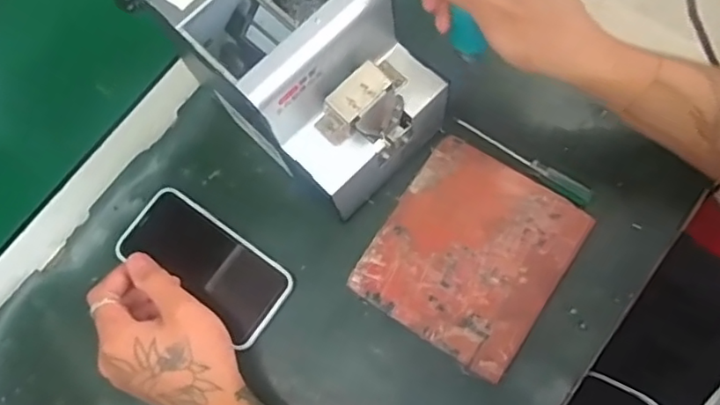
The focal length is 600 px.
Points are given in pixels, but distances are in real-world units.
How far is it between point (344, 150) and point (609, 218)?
0.729 ft

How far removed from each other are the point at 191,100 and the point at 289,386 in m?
0.265

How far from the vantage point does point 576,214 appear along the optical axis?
443mm

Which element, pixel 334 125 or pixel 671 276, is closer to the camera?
pixel 334 125

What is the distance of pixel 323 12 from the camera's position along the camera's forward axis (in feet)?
1.278

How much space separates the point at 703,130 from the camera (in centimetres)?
41.3

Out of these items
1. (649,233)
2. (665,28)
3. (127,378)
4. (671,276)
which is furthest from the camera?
(671,276)

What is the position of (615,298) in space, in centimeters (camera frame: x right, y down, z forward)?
(19.7, 7.4, 45.9)

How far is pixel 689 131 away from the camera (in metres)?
0.417

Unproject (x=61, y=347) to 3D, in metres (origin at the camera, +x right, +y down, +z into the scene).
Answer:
(-0.248, 0.120, 0.494)

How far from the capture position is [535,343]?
45.6 centimetres

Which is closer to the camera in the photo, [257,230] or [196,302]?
[196,302]

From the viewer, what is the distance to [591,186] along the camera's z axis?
1.604 feet

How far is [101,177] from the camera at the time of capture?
0.524 metres

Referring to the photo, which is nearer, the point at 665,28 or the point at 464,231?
the point at 464,231

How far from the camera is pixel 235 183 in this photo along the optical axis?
1.701ft

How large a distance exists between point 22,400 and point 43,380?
0.83 inches

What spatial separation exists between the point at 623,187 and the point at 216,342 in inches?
13.54

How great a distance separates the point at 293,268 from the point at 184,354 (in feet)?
0.367

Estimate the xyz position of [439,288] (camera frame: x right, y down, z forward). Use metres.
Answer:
(0.059, 0.063, 0.438)

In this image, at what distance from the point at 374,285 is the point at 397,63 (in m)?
0.166

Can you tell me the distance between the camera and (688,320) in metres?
0.549

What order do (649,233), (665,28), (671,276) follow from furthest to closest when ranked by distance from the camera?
(671,276) > (665,28) > (649,233)
